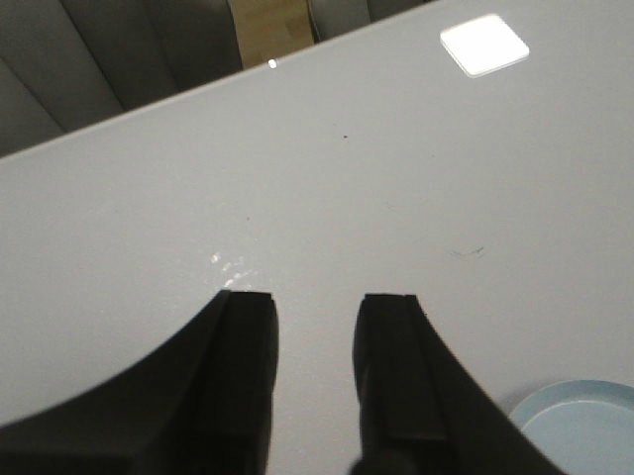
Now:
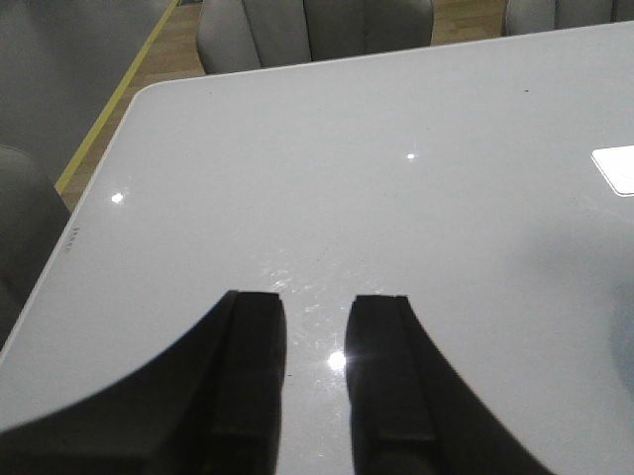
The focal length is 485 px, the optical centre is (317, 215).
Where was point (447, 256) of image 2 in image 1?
[302, 430]
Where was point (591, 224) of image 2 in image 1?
hidden
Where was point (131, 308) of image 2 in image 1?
out of view
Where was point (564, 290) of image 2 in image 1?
hidden
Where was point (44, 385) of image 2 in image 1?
out of view
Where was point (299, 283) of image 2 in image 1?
out of view
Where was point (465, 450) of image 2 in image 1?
on the gripper
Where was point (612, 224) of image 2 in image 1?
[458, 339]
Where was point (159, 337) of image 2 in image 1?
out of view
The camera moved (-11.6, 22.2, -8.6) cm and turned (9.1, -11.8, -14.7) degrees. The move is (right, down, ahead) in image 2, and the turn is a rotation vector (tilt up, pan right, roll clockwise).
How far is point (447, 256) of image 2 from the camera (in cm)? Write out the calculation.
Match in image 1: (302, 430)
Lens distortion: small
Corrected for the turn = (302, 430) rotated by (-9.1, 11.8, 14.7) degrees = (335, 531)
Shift in y = 531 − 256 = 275 px
Pixels from centre = 531 − 215 = 316 px
Depth = (focal length × move down − pixels from centre × move ahead) / shift = (485 × 22.2 − 316 × (-8.6)) / 275 = (10767 − (-2717.6)) / 275 = 13484.6 / 275 = 49.0 cm
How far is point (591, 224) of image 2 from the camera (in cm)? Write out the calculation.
Match in image 1: hidden, so can't triangulate
Depth ≈ 49.7 cm
